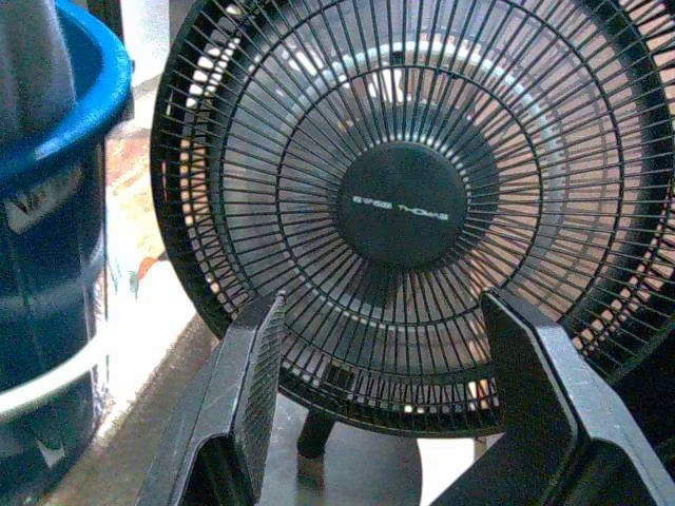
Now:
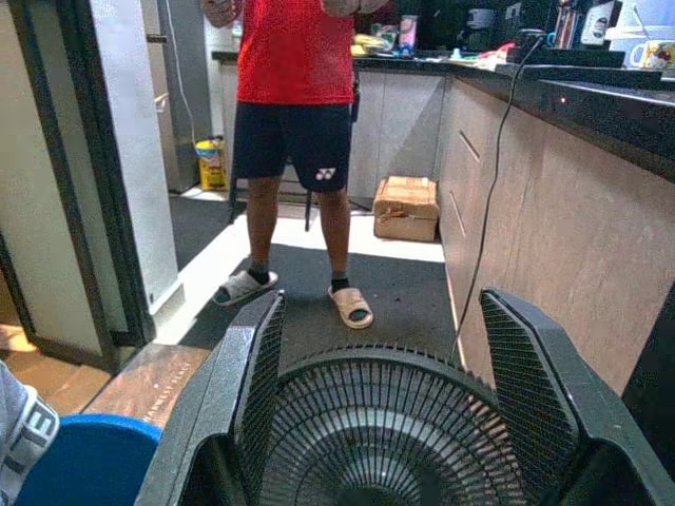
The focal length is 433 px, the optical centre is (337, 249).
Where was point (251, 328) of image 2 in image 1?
on the gripper
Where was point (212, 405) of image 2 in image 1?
on the gripper
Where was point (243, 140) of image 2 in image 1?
out of view
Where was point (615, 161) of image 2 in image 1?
out of view
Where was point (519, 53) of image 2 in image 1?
out of view
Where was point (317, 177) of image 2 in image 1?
out of view
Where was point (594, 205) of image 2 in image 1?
out of view
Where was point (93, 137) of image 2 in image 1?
out of view
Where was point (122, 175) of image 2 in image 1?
out of view
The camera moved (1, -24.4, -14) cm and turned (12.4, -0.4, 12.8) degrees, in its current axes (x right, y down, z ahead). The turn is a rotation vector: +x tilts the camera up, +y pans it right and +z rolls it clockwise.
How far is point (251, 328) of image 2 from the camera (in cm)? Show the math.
Match in image 1: it moves with the camera, so can't triangulate
Depth by eye ≈ 8.8 cm
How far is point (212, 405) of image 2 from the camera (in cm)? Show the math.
Match in image 1: it moves with the camera, so can't triangulate
Depth by eye ≈ 7.0 cm
